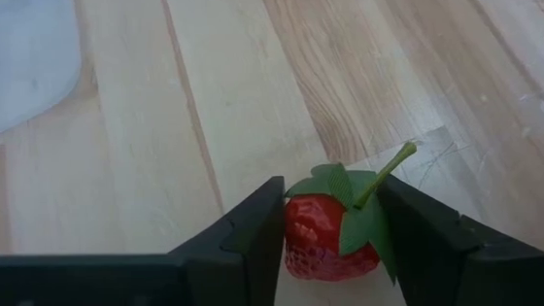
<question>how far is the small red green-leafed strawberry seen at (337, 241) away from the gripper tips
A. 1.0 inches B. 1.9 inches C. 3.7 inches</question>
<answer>A</answer>
